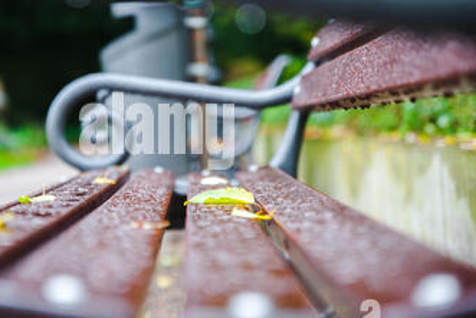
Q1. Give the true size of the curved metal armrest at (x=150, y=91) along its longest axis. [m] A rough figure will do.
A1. 0.4 m.

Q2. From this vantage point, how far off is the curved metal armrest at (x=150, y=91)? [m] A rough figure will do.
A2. 1.3 m.

